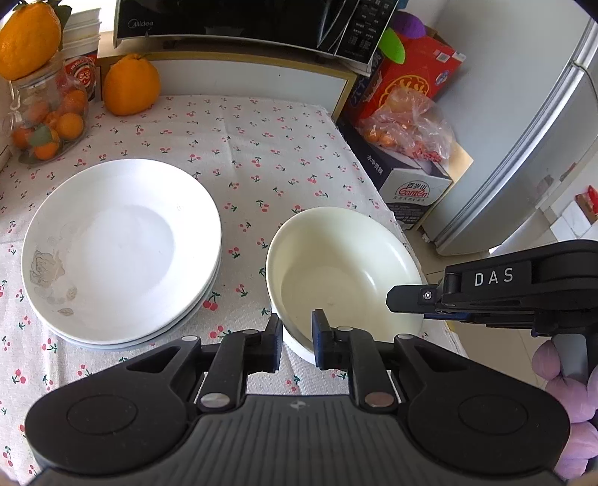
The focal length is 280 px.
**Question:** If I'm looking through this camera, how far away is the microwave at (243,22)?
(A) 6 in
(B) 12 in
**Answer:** (B) 12 in

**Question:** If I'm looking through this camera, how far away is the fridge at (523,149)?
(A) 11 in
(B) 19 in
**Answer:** (B) 19 in

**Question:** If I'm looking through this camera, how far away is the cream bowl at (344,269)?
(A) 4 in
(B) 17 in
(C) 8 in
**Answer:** (C) 8 in

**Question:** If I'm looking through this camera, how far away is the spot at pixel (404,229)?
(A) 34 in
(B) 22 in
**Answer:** (A) 34 in

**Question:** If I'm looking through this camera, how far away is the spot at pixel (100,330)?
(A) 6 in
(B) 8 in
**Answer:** (A) 6 in

